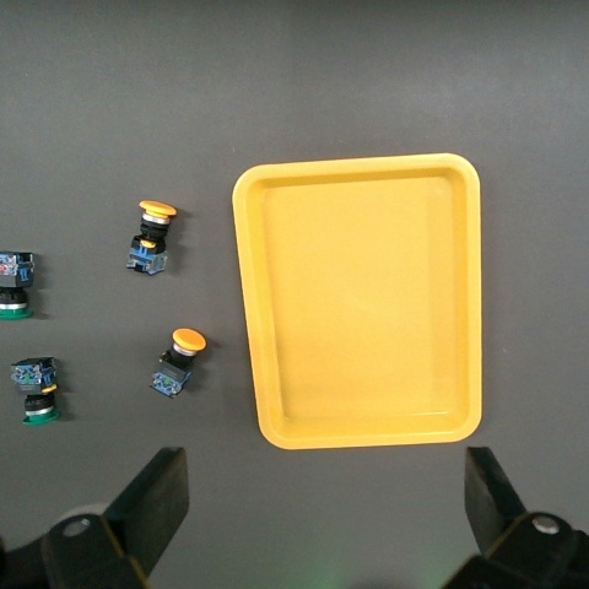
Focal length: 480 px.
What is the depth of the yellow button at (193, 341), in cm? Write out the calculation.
Physical size ≈ 4.0 cm
Opposite edges: (173, 334), (205, 345)
Size in pixels = √((205 - 173)² + (345 - 334)²) = 34 px
Distance = focal length · physical size / size in pixels = 480 · 4.0 / 34 = 56.5 cm
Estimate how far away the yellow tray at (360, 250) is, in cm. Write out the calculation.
Physical size ≈ 32.8 cm
Opposite edges: (354, 160), (370, 444)
Size in pixels = √((370 - 354)² + (444 - 160)²) = 284 px
Distance = focal length · physical size / size in pixels = 480 · 32.8 / 284 = 55.4 cm
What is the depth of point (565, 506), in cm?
61.3
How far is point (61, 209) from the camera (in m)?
0.551
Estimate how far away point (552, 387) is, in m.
0.578
